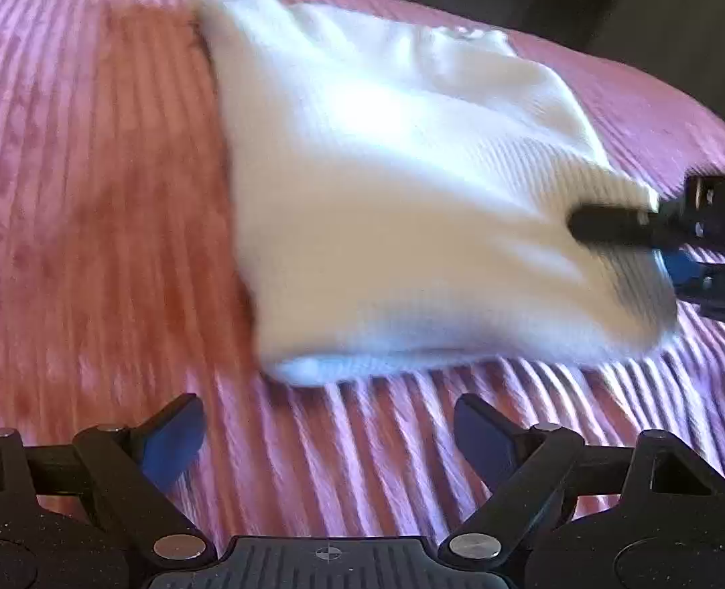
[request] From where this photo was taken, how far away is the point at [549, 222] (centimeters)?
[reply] 15.9
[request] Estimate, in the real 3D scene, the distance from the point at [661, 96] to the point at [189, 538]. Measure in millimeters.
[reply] 621
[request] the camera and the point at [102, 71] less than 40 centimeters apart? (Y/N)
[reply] Y
